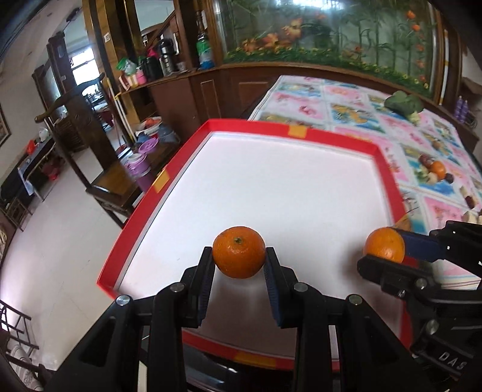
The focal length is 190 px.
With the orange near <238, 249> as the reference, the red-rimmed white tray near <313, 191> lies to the right in the picture.
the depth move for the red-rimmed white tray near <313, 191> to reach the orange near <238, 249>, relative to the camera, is closer
